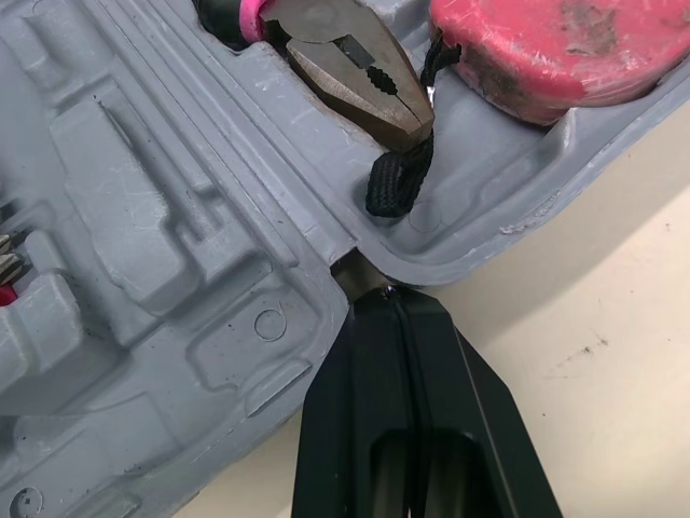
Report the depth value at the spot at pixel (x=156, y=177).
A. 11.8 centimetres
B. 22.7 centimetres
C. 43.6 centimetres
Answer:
A
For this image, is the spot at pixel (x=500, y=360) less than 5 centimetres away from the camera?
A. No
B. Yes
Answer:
A
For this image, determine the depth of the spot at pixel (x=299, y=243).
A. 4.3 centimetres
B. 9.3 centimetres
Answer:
B
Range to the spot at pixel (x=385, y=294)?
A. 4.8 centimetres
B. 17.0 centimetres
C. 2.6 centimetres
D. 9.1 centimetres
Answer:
D
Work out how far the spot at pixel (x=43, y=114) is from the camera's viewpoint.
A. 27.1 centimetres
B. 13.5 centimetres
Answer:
B
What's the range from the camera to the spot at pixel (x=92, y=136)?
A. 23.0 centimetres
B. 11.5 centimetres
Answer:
B
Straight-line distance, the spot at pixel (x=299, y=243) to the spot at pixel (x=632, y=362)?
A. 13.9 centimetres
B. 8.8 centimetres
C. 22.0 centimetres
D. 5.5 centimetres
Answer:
B
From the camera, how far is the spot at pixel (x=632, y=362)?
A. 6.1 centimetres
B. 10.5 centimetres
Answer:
B
